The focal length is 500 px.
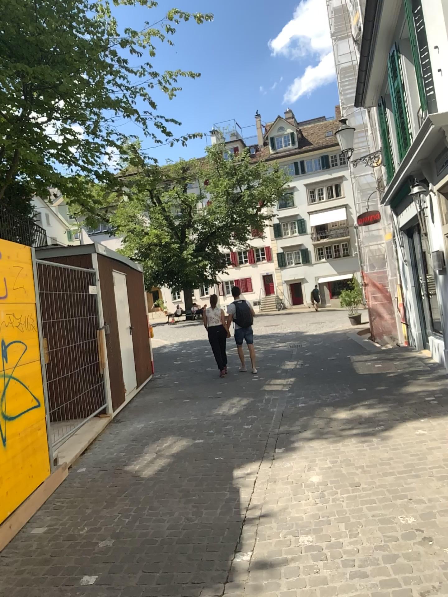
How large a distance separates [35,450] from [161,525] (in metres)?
1.29

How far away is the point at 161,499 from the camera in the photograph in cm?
388

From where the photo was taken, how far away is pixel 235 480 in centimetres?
405

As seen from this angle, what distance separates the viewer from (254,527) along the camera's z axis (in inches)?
126

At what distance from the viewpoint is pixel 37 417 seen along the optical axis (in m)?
4.12

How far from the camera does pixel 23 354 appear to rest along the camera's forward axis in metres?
3.92

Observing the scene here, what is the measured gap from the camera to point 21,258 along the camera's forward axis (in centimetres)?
405

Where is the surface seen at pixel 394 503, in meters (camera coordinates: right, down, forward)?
(1.07, 1.31, 3.17)

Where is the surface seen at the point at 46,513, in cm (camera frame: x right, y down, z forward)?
(-137, 166, 386)

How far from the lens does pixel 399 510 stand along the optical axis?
3.06m

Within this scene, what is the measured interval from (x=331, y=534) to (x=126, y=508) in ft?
5.33

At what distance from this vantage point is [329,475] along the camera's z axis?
12.5 feet

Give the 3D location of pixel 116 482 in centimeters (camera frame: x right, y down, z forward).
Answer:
(-94, 161, 434)

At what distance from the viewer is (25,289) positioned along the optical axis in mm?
4051
